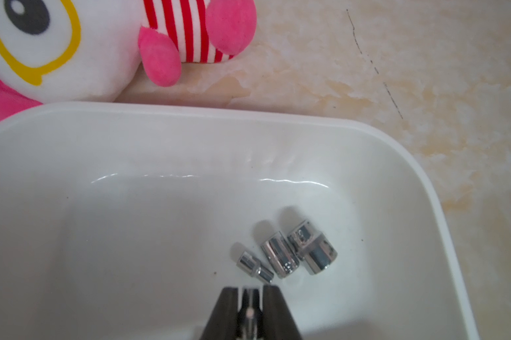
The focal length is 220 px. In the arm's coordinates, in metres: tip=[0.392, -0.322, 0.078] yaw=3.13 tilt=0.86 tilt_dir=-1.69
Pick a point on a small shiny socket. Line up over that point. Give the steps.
Small shiny socket: at (249, 314)
Spot straight below the gripper: (248, 298)
Error right in the picture ≈ -0.002 m
Error up in the picture ≈ -0.003 m
Picture right, in the arm's axes = (cos(yaw), sin(yaw)) = (cos(3.13), sin(3.13)) = (-1.000, 0.012)
Picture up, in the arm's axes = (-sin(yaw), cos(yaw)) = (-0.012, -1.000)
Move = error right × picture right + error up × picture up = -0.002 × (-1.000, 0.012) + (-0.003) × (-0.012, -1.000) = (0.002, 0.003) m
Goal = tip + move = (0.392, -0.322) + (0.002, 0.003) = (0.394, -0.319) m
Distance to move = √(0.002² + 0.003²) = 0.004 m
Already lined up (within 0.02 m)? 0.004 < 0.02, so yes
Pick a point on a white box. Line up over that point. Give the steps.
White box: at (203, 113)
Spot straight below the gripper: (248, 298)
Error right in the picture ≈ -0.025 m
Error up in the picture ≈ 0.088 m
Picture right, in the arm's axes = (cos(yaw), sin(yaw)) = (cos(3.13), sin(3.13)) = (-1.000, 0.012)
Picture up, in the arm's axes = (-sin(yaw), cos(yaw)) = (-0.012, -1.000)
Move = error right × picture right + error up × picture up = -0.025 × (-1.000, 0.012) + 0.088 × (-0.012, -1.000) = (0.024, -0.088) m
Goal = tip + move = (0.392, -0.322) + (0.024, -0.088) = (0.416, -0.410) m
Distance to move = √(0.024² + (-0.088)²) = 0.091 m
Already lined up (within 0.02 m)? 0.091 ≥ 0.02, so no
